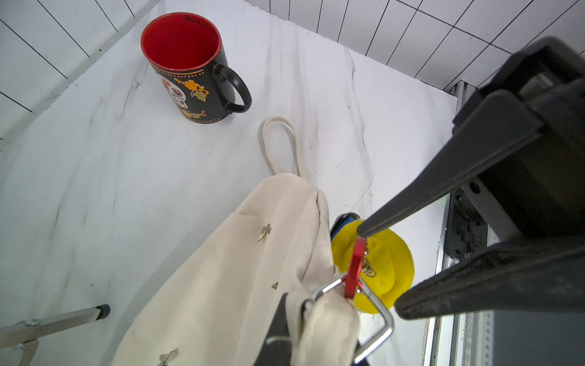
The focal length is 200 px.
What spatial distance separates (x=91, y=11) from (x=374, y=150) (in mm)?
555

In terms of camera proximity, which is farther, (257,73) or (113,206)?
(257,73)

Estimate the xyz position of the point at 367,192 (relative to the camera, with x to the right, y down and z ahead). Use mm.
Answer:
(114, 15, 365)

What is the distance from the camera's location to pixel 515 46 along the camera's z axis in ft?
1.301

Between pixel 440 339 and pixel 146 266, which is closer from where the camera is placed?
pixel 146 266

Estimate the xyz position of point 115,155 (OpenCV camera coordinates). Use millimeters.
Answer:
(-294, -41, 321)

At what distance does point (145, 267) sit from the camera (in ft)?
0.921

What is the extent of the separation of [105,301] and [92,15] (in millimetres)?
447

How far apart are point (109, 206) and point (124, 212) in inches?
0.87

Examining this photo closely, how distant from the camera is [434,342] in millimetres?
310

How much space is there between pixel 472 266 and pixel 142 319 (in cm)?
33.8

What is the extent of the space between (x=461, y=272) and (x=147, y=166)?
0.395 m

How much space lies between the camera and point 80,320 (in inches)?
8.92

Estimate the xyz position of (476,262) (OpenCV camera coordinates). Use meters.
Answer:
(0.067, 0.028, 0.079)

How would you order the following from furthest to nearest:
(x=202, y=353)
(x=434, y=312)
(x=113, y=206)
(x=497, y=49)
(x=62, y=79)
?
(x=497, y=49), (x=62, y=79), (x=113, y=206), (x=202, y=353), (x=434, y=312)

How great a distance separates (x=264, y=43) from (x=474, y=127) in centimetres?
47.3

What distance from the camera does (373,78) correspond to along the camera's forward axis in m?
0.452

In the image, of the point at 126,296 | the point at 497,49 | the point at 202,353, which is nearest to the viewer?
the point at 202,353

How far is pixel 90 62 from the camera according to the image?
1.205ft

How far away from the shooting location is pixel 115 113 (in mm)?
342

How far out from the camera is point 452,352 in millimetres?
309

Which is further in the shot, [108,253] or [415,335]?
[415,335]

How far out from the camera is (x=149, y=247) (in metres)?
0.289
